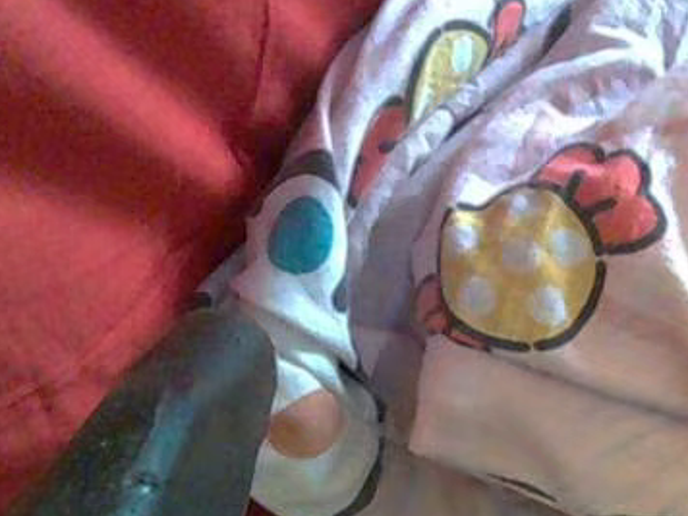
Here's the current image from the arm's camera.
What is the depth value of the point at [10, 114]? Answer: Looks like 7.7 inches.
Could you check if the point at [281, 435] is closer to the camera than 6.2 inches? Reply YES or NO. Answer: NO
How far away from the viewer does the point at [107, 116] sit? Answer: About 8.7 inches from the camera.
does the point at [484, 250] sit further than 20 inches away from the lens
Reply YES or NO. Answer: NO
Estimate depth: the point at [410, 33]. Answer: It's about 12.3 inches away.
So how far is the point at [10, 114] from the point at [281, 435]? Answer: The distance is about 5.3 inches.
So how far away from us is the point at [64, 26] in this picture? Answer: Approximately 7.7 inches.
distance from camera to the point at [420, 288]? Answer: Somewhere near 11.2 inches.
